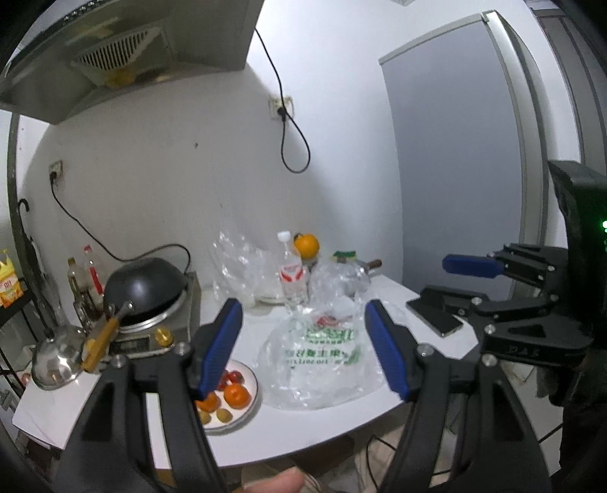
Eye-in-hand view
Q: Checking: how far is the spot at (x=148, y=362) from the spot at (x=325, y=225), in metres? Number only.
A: 0.911
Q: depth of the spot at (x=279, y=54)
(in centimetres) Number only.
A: 71.5
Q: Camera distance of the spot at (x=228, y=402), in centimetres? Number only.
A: 31.1
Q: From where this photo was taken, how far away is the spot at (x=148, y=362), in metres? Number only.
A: 0.065
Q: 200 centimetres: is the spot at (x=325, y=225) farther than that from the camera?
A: no
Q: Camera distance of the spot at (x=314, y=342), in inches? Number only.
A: 19.5
